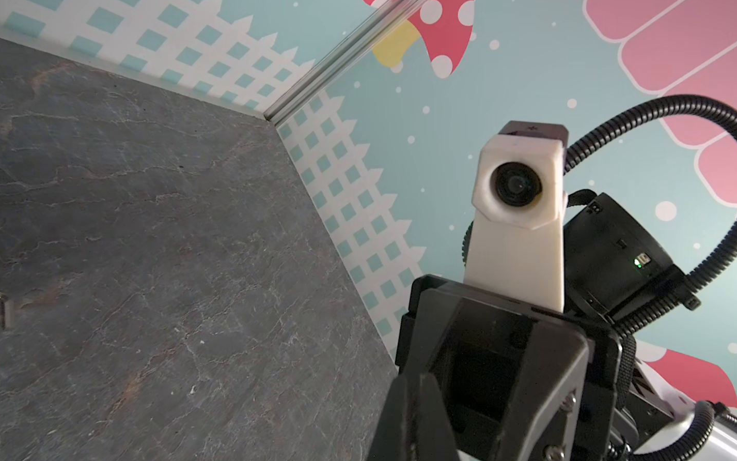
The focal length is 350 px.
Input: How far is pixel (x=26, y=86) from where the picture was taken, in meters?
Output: About 0.399 m.
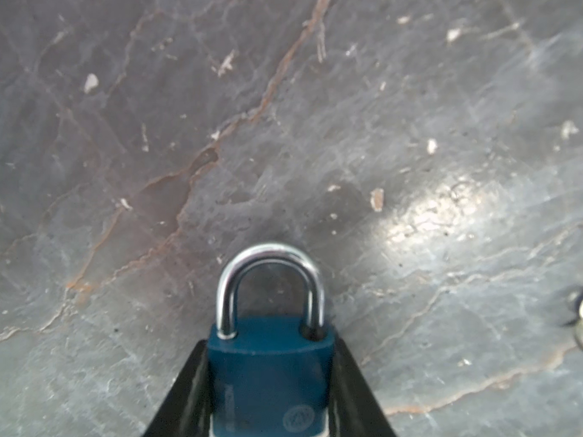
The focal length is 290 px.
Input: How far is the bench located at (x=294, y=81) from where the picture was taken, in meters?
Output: About 0.075 m.
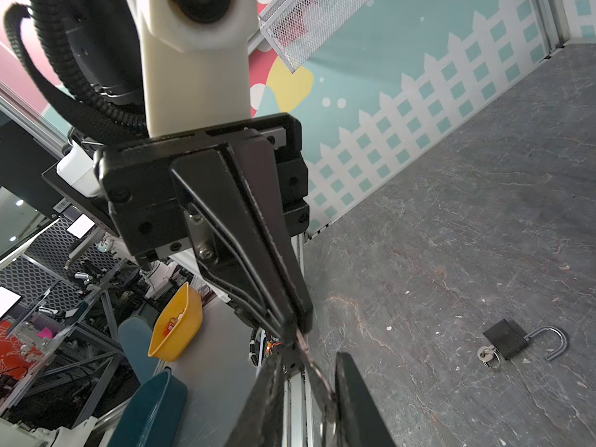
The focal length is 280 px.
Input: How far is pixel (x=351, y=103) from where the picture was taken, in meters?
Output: About 0.659 m.
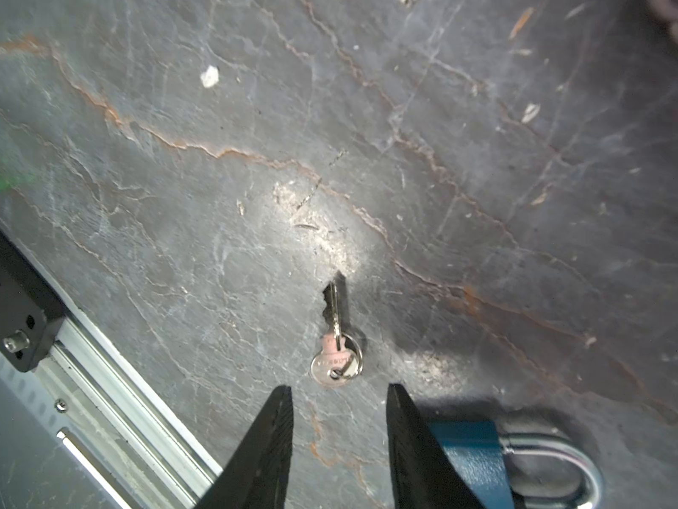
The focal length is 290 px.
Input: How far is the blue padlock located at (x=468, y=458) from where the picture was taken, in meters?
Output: About 0.100 m.
